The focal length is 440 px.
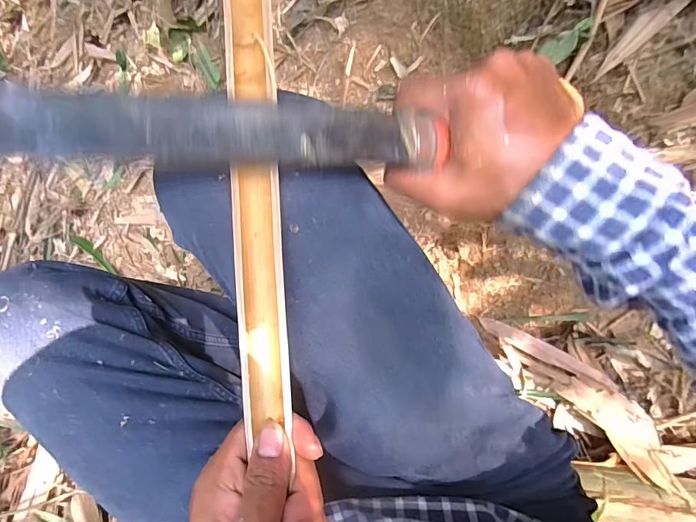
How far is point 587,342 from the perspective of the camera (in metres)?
0.568

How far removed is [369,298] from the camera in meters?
0.279

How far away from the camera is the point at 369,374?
289 millimetres

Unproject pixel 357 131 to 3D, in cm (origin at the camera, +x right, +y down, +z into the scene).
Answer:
(0.3, -7.1, 25.6)

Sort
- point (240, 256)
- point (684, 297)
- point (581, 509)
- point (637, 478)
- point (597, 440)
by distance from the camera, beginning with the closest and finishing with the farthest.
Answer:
point (240, 256), point (684, 297), point (581, 509), point (637, 478), point (597, 440)

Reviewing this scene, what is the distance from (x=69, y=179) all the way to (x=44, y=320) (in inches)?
56.86

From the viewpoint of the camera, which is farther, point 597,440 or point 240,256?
point 597,440

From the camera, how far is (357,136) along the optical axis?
0.835ft

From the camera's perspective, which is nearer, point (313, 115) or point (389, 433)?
point (313, 115)

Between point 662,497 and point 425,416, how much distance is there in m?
0.370

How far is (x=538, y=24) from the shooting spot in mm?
632

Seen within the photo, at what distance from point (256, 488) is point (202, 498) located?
0.027 meters

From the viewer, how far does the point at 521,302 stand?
623mm

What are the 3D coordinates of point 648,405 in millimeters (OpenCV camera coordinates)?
(354, 177, 575)

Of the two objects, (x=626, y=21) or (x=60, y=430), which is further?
(x=626, y=21)

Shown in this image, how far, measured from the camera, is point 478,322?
63.6 centimetres

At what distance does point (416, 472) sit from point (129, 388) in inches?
9.18

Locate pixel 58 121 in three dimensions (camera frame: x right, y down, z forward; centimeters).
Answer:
(-13.3, -6.4, 18.9)

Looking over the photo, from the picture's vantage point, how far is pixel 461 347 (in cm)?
31.9

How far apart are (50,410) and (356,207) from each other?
27.8cm

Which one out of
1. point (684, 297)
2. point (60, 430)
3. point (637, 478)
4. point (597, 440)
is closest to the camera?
point (684, 297)

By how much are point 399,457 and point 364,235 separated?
0.557ft

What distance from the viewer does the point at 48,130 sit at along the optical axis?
0.185 metres
